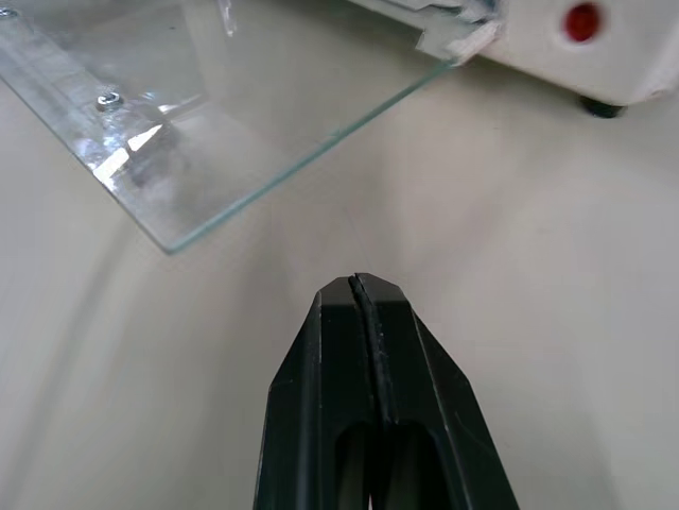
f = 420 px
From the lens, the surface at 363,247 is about 144mm away.
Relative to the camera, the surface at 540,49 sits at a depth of 159mm.
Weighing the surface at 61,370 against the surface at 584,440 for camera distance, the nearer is the surface at 584,440.
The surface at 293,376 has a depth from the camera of 65mm.
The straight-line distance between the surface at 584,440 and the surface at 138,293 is 139mm.
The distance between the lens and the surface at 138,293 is 143mm.
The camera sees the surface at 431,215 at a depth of 151mm.
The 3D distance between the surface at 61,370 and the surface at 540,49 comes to 204mm.
